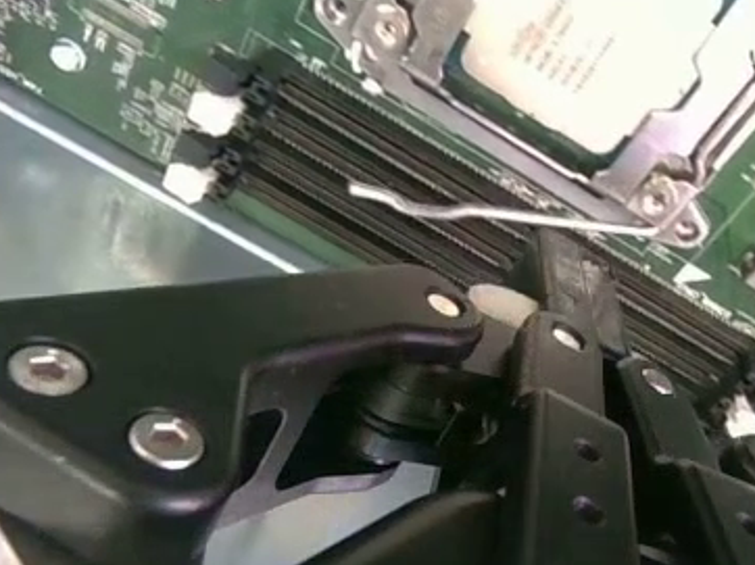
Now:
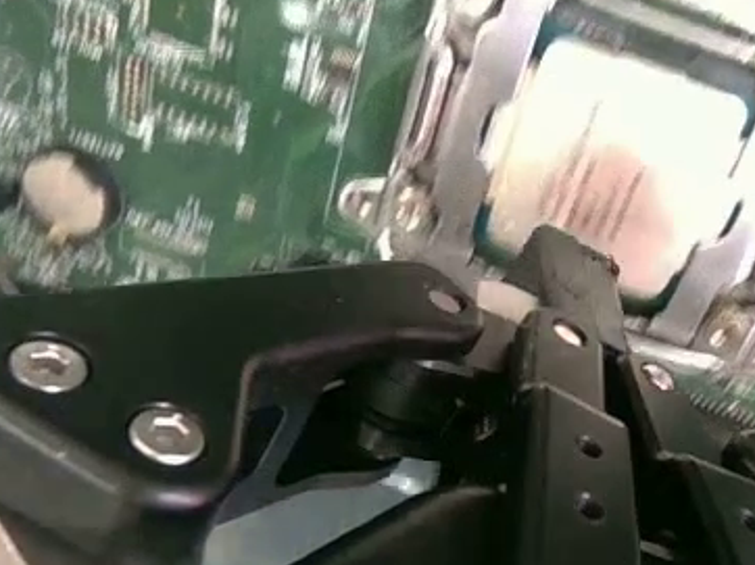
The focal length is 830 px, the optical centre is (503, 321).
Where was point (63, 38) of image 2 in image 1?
out of view
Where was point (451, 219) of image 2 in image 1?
[425, 46]
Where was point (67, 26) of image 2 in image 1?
out of view
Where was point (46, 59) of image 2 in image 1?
out of view
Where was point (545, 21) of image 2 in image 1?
out of view
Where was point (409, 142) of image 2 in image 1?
out of view
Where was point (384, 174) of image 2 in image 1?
out of view
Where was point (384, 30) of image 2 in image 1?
out of view
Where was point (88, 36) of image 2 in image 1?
out of view
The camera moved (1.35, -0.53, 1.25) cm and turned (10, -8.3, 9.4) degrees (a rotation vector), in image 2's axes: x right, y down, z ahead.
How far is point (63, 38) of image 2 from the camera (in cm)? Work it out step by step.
Match in image 1: out of view, so can't triangulate
Depth ≈ 17.7 cm
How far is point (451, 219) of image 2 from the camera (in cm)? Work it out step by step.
Match in image 1: (425, 46)
Lens distortion: small
Without the rotation = (425, 46) rotated by (-10, 8.3, -9.4) degrees = (516, 206)
Disparity in x = 516 - 451 = 65 px
Pixels from centre = 516 - 503 = 13 px
Depth = (focal length · move right - pixels from centre · move ahead) / disparity = (830 · 1.35 - 13 · 1.25) / 65 = (1120.5 - 16.25) / 65 = 1104.25 / 65 = 17.0 cm
